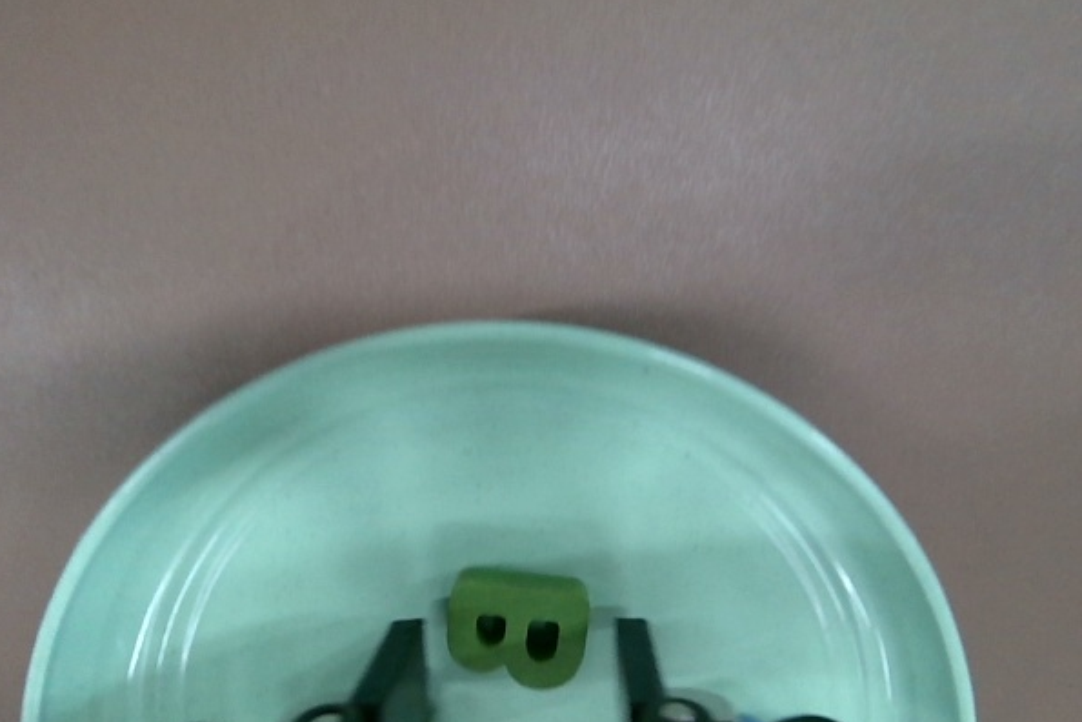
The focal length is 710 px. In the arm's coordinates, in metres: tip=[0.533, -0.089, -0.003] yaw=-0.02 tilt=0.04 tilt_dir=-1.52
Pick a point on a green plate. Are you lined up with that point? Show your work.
Green plate: pixel (315, 513)
Spot straight below the gripper: (518, 655)
Gap right in the image ≈ -0.045 m
Gap up in the image ≈ 0.035 m
Image right, in the arm's axes = (cos(yaw), sin(yaw)) = (cos(-0.02), sin(-0.02)) = (1.000, -0.020)
Image up, in the arm's axes = (-sin(yaw), cos(yaw)) = (0.020, 1.000)
Move = gap right × image right + gap up × image up = -0.045 × (1.000, -0.020) + 0.035 × (0.020, 1.000) = (-0.044, 0.036) m
Target = tip + move = (0.533, -0.089) + (-0.044, 0.036) = (0.489, -0.053) m
Length of the move = √((-0.044)² + 0.036²) = 0.057 m
Lined up (within 0.02 m)? 0.057 ≥ 0.02, so no
